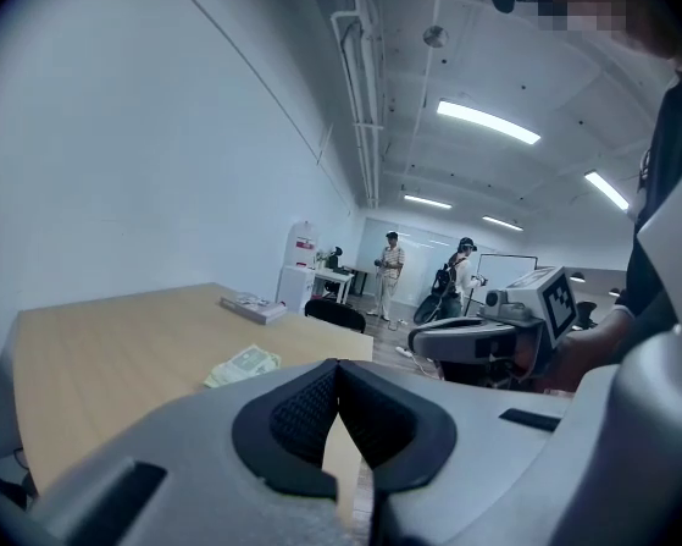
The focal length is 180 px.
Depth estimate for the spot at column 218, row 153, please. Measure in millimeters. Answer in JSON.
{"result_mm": 812}

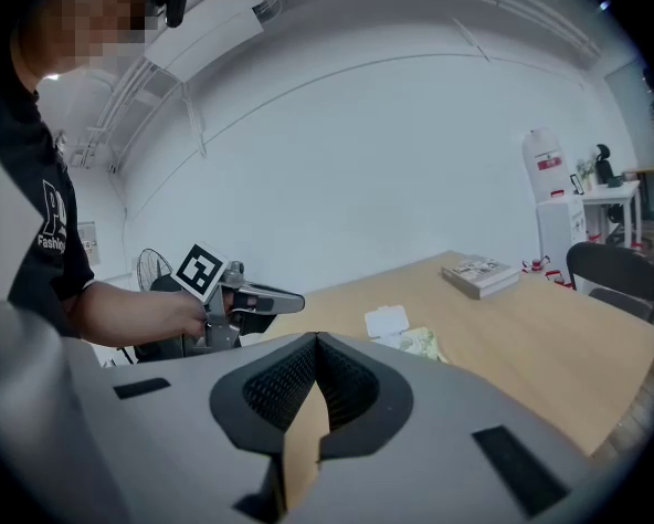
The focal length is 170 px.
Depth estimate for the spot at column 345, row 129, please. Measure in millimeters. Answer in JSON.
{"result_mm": 865}

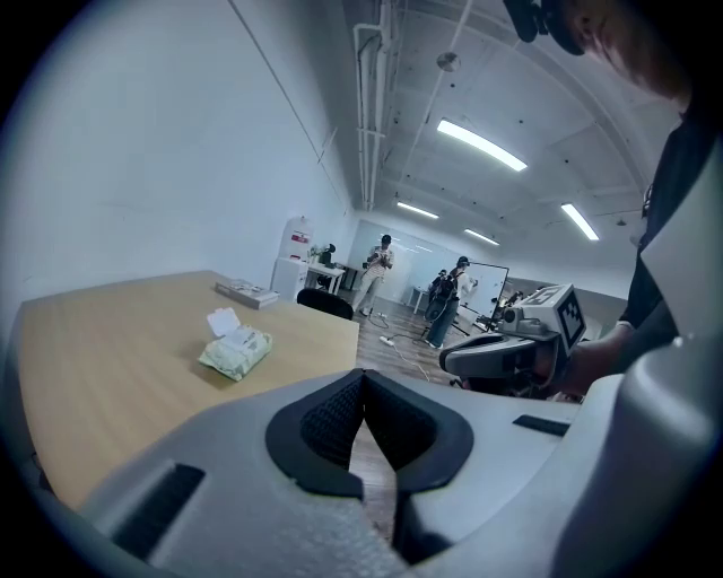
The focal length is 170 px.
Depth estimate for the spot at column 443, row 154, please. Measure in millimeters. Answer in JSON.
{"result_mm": 2962}

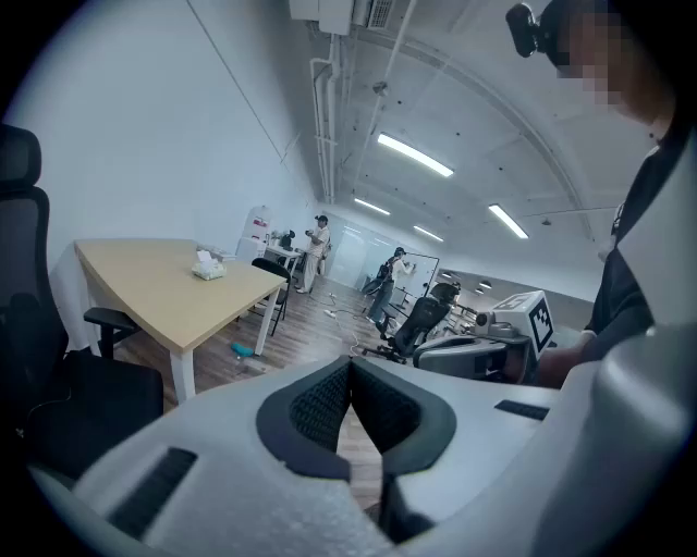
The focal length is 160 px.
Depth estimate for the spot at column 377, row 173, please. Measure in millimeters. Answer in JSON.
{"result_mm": 4561}

